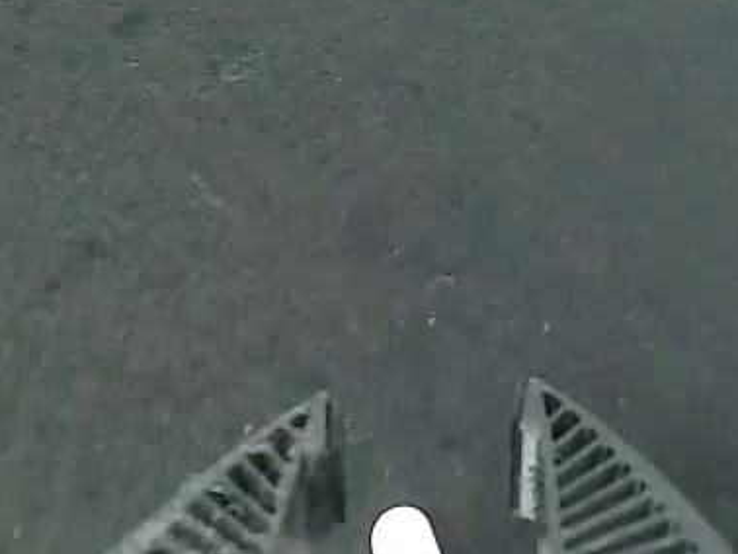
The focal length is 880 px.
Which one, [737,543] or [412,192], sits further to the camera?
[412,192]

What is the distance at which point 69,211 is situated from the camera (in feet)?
0.716

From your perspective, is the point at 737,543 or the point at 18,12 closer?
the point at 737,543

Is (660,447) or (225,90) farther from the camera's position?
(225,90)

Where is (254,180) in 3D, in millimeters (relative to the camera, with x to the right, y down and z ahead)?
(-28, -24, 224)

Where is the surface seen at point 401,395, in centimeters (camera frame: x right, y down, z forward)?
(0.7, 2.6, 19.2)

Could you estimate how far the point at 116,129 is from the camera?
9.14 inches

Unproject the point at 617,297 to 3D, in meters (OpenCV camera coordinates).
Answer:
(0.059, 0.005, 0.206)

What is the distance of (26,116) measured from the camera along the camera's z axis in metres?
0.234

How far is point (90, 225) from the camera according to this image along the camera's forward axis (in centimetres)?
21.6

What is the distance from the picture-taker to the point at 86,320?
0.663 feet

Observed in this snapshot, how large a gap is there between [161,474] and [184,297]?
43 millimetres

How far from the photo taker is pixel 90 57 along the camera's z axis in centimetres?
24.6

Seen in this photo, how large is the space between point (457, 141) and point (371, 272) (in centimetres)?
4.7

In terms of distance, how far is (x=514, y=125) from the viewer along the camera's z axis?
0.770 feet

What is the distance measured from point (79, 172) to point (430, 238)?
88mm

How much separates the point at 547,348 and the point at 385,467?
0.153ft

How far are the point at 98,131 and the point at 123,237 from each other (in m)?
0.034

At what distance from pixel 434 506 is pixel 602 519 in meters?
0.083

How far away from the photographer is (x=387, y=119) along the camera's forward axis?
236 mm

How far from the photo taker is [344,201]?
22.1 centimetres
